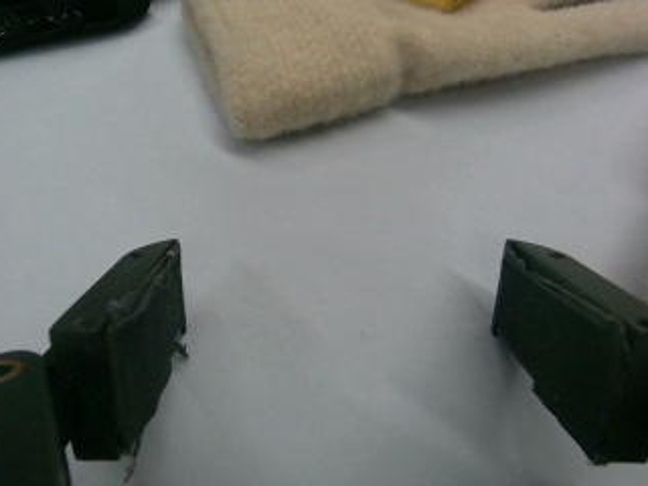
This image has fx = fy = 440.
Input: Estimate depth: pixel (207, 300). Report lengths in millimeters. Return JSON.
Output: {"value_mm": 107}
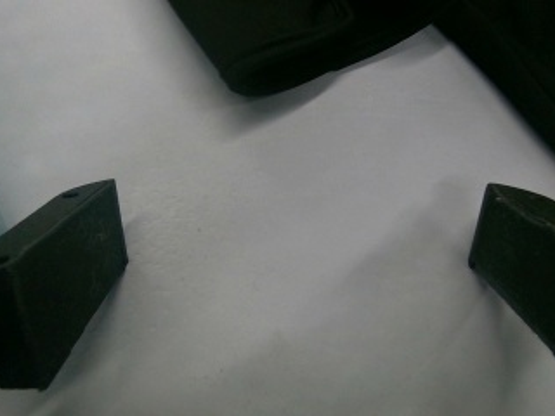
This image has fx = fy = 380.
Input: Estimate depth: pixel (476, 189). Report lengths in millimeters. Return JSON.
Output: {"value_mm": 108}
